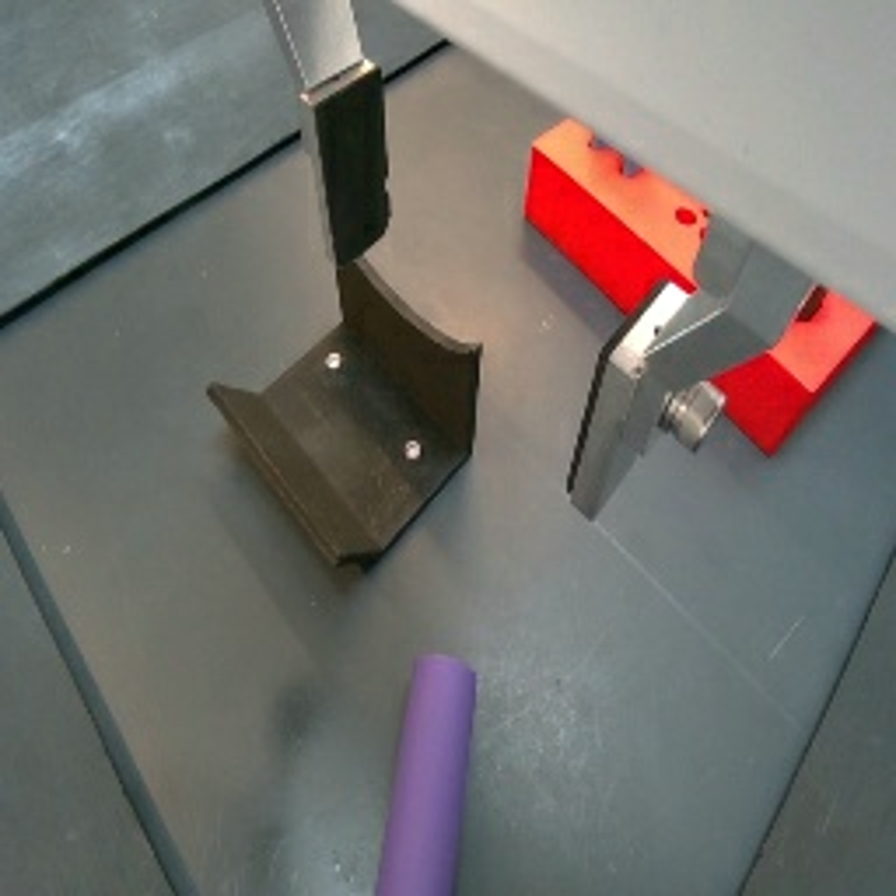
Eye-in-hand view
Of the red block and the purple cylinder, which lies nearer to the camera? purple cylinder
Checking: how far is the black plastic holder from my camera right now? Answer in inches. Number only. 13.6
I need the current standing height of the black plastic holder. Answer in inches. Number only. 2.4
